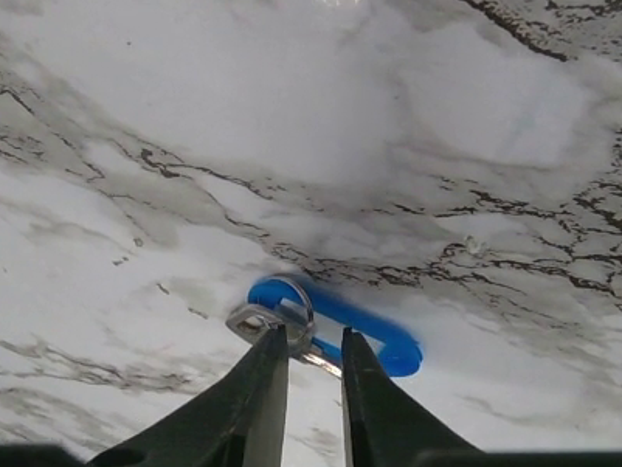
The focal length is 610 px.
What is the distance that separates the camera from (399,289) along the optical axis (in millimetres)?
144

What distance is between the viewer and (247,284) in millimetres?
160

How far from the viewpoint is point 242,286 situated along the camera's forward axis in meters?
0.161

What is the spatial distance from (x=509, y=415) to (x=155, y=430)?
4.51 inches

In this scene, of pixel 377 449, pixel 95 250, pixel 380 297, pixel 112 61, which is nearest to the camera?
pixel 377 449

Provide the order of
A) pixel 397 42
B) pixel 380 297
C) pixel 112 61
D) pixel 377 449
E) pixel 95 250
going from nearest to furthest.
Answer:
pixel 377 449
pixel 397 42
pixel 112 61
pixel 380 297
pixel 95 250

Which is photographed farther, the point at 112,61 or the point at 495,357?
the point at 495,357

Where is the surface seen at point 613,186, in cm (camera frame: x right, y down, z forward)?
(5.5, -0.8, 10.8)

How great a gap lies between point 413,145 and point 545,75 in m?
0.027

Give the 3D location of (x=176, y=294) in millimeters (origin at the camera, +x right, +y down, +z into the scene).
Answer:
(-38, 17, 173)

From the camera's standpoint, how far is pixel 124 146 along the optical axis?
0.138 meters

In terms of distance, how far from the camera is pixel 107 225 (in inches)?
6.31

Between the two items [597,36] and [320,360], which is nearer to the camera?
[597,36]

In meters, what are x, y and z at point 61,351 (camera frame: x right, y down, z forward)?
(-0.089, 0.042, 0.219)

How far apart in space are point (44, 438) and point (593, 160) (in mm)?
278

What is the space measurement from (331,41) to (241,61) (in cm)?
1.8

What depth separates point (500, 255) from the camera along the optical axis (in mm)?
127

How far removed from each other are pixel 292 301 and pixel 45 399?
0.155 m

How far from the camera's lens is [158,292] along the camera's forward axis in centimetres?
17.5

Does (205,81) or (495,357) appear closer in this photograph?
(205,81)

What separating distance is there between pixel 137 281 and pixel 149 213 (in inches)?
1.20

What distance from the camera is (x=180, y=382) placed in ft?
0.687

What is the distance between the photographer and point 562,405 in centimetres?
15.6
